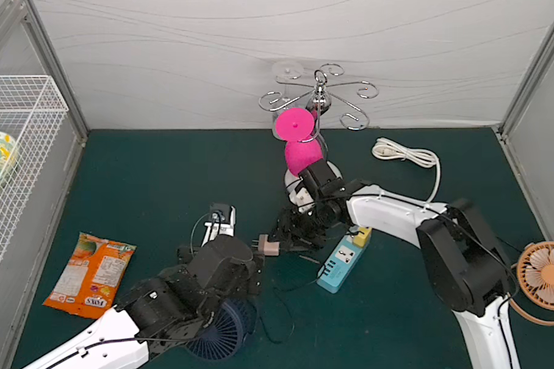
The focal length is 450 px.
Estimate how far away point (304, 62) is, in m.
0.984
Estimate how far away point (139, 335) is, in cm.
49.8
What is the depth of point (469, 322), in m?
0.604
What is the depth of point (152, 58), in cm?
109.4
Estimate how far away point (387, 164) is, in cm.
115.0
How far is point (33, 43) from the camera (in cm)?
102.1
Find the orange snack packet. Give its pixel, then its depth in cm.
(94, 271), 93.5 cm
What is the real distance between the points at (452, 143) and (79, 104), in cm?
101.7
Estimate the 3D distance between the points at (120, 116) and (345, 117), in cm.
68.4
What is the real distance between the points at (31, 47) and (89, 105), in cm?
22.0
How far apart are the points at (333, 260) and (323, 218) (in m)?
0.134
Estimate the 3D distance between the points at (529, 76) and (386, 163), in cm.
41.8
